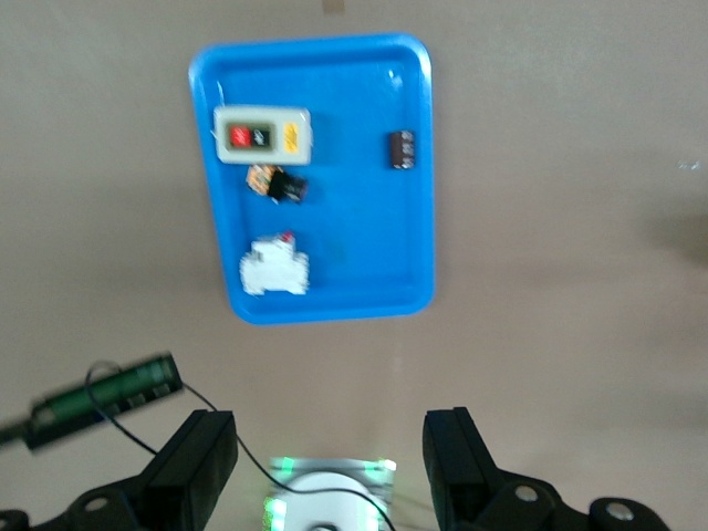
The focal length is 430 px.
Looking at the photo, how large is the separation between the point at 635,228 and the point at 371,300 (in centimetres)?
36.0

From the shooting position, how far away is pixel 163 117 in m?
0.498

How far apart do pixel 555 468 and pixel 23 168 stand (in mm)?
879

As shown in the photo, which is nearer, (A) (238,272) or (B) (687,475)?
(A) (238,272)

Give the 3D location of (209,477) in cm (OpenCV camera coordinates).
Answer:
(-4.7, 6.6, 13.6)

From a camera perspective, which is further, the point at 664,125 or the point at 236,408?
the point at 236,408

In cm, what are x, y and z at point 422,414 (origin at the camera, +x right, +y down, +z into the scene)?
(9.9, 22.1, 65.6)

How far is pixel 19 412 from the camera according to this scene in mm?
636

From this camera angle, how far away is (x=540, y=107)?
1.652 feet

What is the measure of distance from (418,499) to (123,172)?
2.196 feet

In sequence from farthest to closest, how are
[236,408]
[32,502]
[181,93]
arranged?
[32,502] → [236,408] → [181,93]

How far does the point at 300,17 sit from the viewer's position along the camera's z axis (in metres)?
0.465

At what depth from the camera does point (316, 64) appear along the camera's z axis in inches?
18.91

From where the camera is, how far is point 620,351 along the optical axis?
2.049 ft

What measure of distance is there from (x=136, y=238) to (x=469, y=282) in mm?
441

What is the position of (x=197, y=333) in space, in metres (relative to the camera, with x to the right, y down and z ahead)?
(-0.224, 0.089, 0.599)

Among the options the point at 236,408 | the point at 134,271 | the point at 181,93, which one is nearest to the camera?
the point at 181,93

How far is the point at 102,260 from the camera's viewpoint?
55.8 cm

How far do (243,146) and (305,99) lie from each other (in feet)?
0.312

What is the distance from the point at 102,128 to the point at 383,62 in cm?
33.7

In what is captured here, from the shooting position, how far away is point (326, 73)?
48.5 centimetres

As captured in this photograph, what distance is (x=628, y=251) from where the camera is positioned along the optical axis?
22.45 inches

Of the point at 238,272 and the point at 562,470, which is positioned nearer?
the point at 238,272
